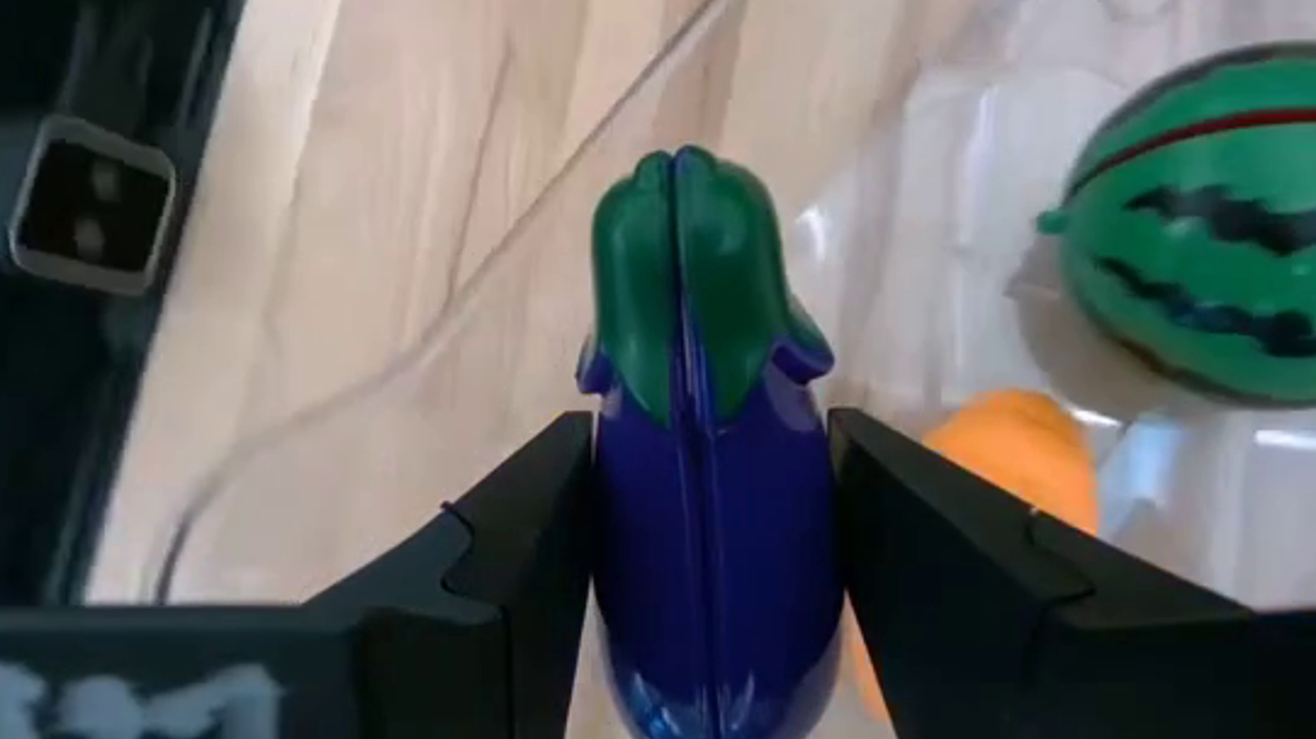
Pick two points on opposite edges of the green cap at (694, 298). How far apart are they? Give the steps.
True size ≈ 2.9 cm
Endpoints: (641, 161), (738, 410)
Apparent size = √((738 − 641)² + (410 − 161)²) = 267 px
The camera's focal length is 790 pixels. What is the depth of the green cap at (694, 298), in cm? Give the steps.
Distance = focal length × true size ÷ apparent size = 790 × 2.9 ÷ 267 = 8.6 cm
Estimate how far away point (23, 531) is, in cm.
26.6
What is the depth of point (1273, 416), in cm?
15.9
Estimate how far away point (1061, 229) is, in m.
0.144
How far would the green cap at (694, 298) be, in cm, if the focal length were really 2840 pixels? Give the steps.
Distance = focal length × true size ÷ apparent size = 2840 × 2.9 ÷ 267 = 30.8 cm
